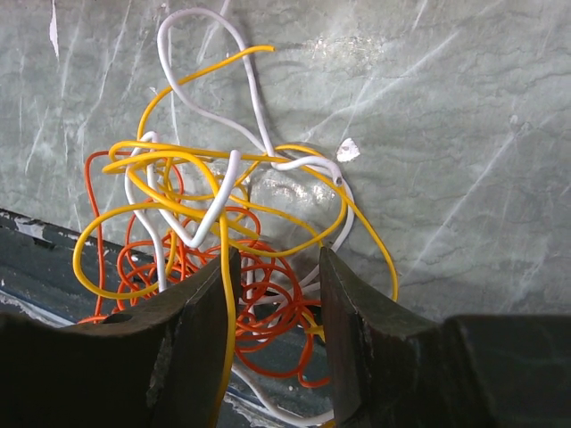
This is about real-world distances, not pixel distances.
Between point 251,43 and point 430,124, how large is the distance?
0.082 meters

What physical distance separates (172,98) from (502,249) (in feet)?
0.519

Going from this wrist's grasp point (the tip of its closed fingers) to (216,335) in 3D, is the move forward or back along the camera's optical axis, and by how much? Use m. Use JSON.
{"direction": "back", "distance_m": 0.047}

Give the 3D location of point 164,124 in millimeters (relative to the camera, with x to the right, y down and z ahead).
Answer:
(-64, -44, 176)

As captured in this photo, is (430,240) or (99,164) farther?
(99,164)

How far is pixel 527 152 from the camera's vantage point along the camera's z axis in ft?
0.388

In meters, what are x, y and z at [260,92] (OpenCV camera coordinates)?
(-0.014, -0.052, 0.152)

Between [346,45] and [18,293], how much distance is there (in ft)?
0.932

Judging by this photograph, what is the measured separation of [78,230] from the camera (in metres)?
0.219

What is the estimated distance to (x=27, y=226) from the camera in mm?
237

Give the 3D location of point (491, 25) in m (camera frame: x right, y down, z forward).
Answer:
(0.066, -0.062, 0.115)

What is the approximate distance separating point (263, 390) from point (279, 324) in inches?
1.89

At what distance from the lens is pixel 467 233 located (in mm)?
131

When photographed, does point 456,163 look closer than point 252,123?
Yes

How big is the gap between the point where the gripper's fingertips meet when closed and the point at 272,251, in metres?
0.014

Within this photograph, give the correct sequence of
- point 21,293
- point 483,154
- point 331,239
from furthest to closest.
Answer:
point 21,293, point 331,239, point 483,154

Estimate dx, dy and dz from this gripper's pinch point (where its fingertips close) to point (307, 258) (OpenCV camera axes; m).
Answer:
(0.012, 0.002, 0.011)

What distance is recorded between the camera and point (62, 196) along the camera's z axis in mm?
219

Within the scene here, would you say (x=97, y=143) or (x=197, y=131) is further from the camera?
(x=97, y=143)

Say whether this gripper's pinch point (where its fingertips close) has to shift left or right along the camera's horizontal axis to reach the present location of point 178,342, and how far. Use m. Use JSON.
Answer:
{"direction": "left", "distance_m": 0.018}

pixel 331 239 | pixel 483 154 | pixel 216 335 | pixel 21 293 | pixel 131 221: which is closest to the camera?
pixel 216 335

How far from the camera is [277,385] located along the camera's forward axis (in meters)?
0.180

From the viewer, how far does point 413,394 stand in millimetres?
44

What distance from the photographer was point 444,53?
0.400ft

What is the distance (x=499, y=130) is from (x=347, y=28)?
67 millimetres

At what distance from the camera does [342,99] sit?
0.456ft

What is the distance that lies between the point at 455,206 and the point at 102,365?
12.3 centimetres
